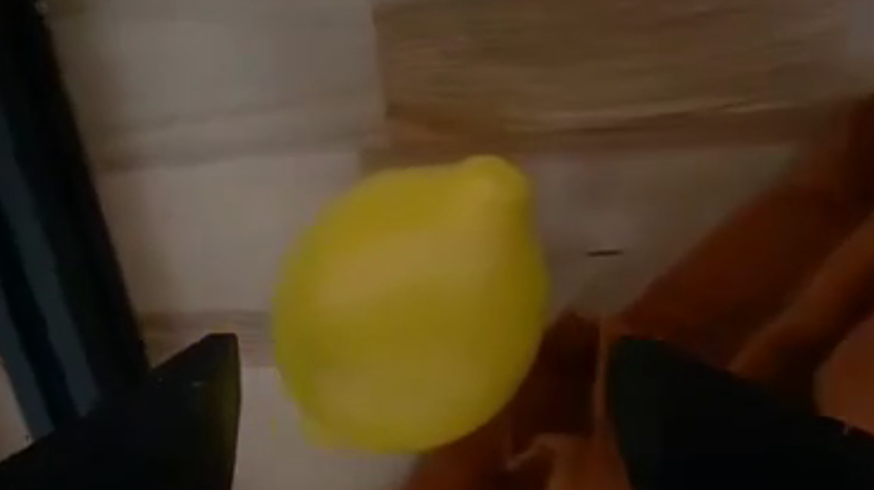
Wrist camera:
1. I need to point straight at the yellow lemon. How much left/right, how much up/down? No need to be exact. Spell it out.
three millimetres left, then eight millimetres up
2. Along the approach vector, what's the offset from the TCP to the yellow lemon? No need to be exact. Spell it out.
eight millimetres
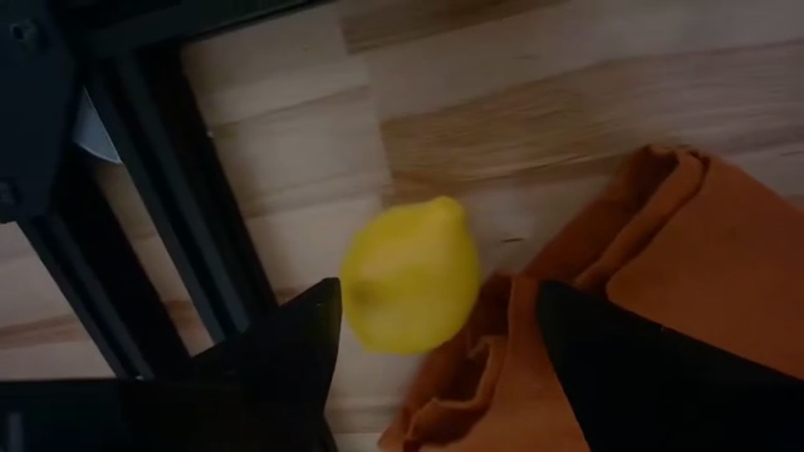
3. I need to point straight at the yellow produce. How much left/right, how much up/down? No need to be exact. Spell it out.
nine millimetres left, then four millimetres up
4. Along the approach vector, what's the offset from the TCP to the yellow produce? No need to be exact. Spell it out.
eight millimetres
